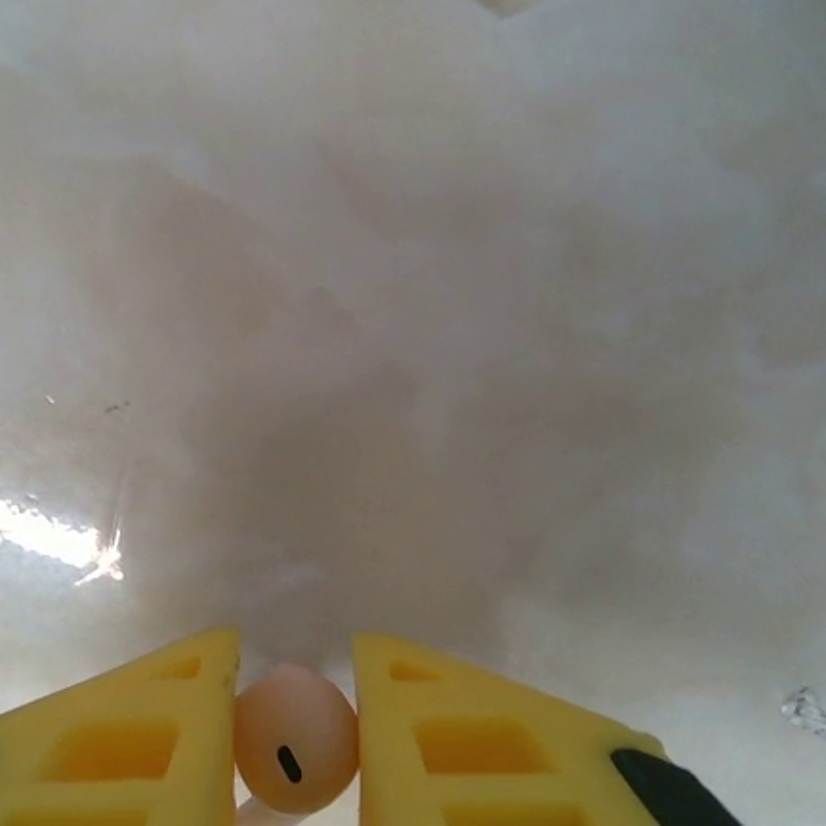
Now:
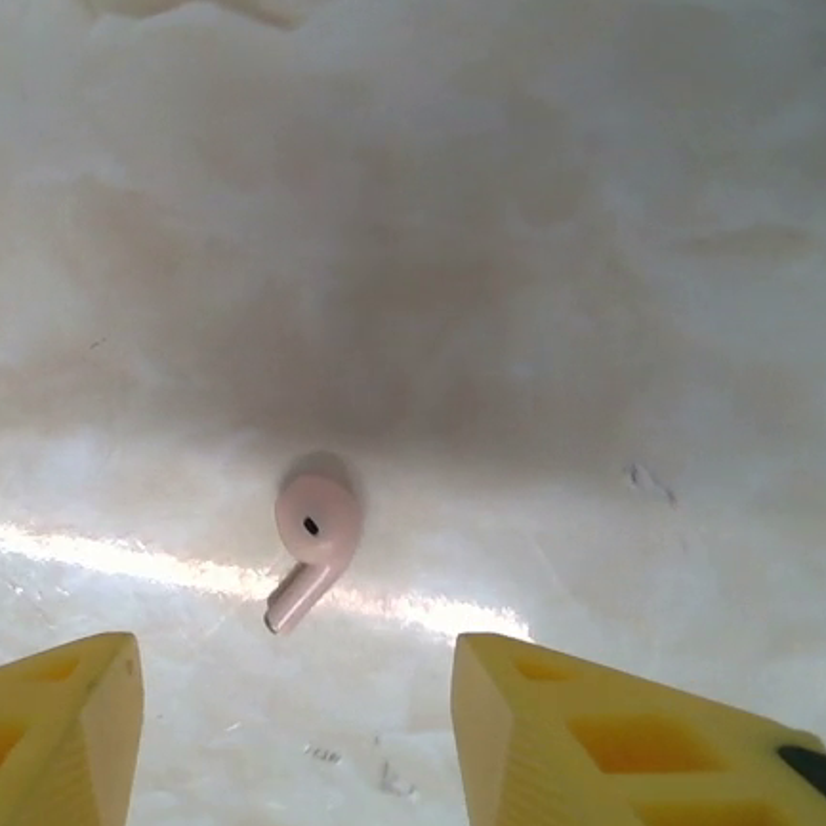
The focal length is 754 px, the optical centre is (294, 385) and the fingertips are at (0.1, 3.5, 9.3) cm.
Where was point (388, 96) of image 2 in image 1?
[614, 145]
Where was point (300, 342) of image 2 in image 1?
[409, 460]
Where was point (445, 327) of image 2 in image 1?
[607, 477]
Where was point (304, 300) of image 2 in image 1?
[427, 407]
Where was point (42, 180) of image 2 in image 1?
[82, 151]
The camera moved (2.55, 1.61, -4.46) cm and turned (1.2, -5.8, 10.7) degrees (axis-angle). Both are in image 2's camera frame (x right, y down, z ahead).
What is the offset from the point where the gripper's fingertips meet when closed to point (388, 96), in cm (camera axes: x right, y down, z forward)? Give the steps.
In image 1: (614, 145)
Lens distortion: small
Corrected for the turn = (614, 145) rotated by (-1.2, 5.8, -10.7) degrees = (653, 87)
Disparity in x = 653 - 388 = 265 px
Pixels from centre = 653 - 294 = 359 px
Depth = (focal length × move right - pixels from centre × move ahead) / disparity = (754 × 2.55 - 359 × (-4.46)) / 265 = (1922.7 - (-1601.14)) / 265 = 3523.84 / 265 = 13.3 cm
Right of the camera = (x - centre x) × depth / focal length = (388 - 294) × 13.3 / 754 = 1.7 cm
Down from the camera = (y - centre y) × depth / focal length = (96 - 385) × 13.3 / 754 = -5.1 cm
Offset = (right, down, depth) - fingertips = (1.7, -5.1, 13.3) - (0.1, 3.5, 9.3) = (1.6, -8.6, 4.0) cm
Would closing now pinch that exact spot? no
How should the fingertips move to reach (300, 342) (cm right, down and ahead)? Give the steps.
In image 1: (409, 460)
Lens distortion: small
Corrected for the turn = (409, 460) rotated by (-1.2, 5.8, -10.7) degrees = (502, 447)
Disparity in x = 502 - 300 = 202 px
Pixels from centre = 502 - 294 = 208 px
Depth = (focal length × move right - pixels from centre × move ahead) / disparity = (754 × 2.55 - 208 × (-4.46)) / 202 = (1922.7 - (-927.68)) / 202 = 2850.38 / 202 = 14.1 cm
Right of the camera = (x - centre x) × depth / focal length = (300 - 294) × 14.1 / 754 = 0.1 cm
Down from the camera = (y - centre y) × depth / focal length = (342 - 385) × 14.1 / 754 = -0.8 cm
Offset = (right, down, depth) - fingertips = (0.1, -0.8, 14.1) - (0.1, 3.5, 9.3) = (0.0, -4.3, 4.8) cm
Would closing now pinch that exact spot? no
